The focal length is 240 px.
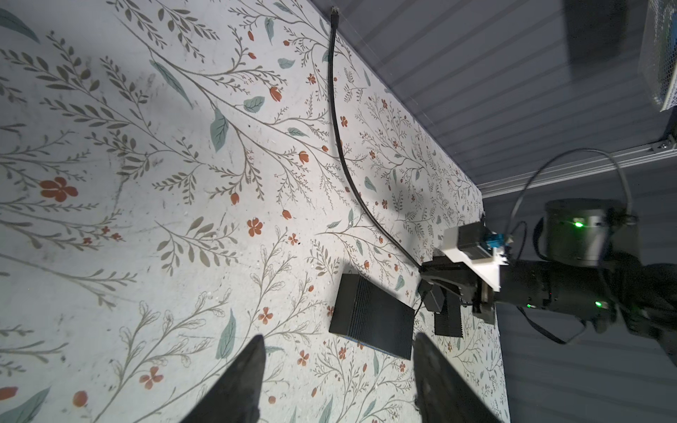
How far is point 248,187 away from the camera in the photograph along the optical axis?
0.773ft

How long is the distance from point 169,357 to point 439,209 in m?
0.545

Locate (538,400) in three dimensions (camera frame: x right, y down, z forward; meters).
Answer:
(0.556, 0.491, 0.659)

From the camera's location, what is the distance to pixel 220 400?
0.207ft

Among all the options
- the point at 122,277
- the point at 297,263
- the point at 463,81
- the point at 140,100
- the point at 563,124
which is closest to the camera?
the point at 122,277

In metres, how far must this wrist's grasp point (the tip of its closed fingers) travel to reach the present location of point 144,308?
0.153

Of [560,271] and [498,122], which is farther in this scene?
[498,122]

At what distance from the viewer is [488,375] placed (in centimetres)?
60.3

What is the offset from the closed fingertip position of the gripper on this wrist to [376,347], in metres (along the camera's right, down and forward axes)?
(0.047, 0.103, 0.195)

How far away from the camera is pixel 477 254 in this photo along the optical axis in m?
0.265

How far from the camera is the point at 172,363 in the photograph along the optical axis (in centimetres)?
17.1

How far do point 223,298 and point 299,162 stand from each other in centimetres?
15.9

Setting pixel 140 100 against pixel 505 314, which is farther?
pixel 505 314

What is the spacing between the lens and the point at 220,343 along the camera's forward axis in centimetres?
19.5

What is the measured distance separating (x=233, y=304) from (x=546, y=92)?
0.692 m

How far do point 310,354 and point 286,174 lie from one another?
0.607 feet

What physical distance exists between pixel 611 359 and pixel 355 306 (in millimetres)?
768

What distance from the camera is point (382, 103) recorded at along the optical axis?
45.8 cm

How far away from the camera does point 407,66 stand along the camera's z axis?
48.3 centimetres

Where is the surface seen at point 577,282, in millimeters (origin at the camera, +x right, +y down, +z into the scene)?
(278, 77, 276)

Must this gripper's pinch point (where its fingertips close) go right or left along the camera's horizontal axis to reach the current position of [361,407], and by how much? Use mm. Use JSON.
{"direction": "right", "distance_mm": 29}

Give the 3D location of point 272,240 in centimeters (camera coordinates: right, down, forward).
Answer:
(-6.8, 2.7, 24.4)

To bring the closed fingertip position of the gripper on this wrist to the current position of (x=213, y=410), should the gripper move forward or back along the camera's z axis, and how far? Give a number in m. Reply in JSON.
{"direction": "back", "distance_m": 0.034}

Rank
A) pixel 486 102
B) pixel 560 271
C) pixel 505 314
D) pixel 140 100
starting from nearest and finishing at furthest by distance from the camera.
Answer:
pixel 140 100 → pixel 560 271 → pixel 486 102 → pixel 505 314

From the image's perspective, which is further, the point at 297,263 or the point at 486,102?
the point at 486,102

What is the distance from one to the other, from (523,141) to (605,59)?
9.21 inches

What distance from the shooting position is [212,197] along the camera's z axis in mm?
210
